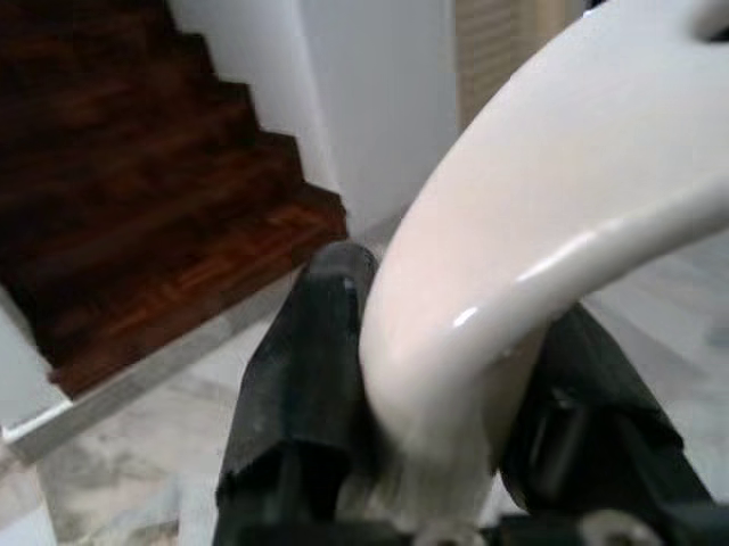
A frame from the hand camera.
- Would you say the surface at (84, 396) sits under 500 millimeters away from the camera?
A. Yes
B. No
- B
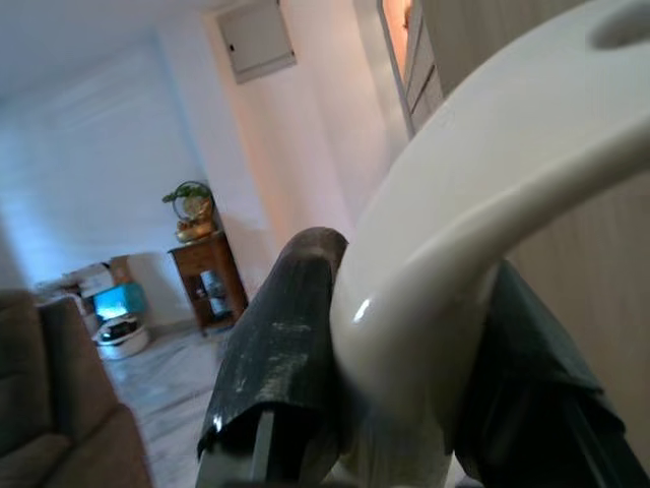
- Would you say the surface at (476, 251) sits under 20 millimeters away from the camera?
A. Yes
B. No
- B
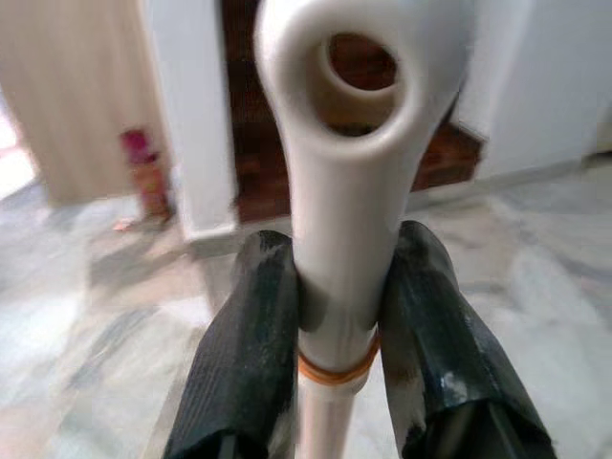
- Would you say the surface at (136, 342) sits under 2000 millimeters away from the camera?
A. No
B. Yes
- B
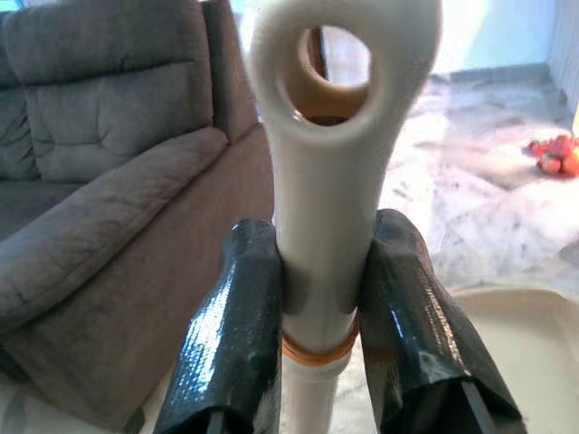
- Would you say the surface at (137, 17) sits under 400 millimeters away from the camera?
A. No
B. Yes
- A
